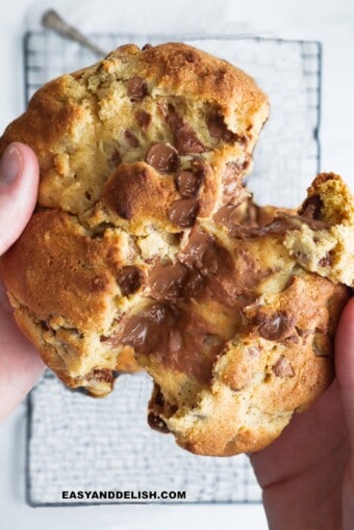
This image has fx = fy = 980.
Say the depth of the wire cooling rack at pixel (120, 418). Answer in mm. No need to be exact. 816 mm.
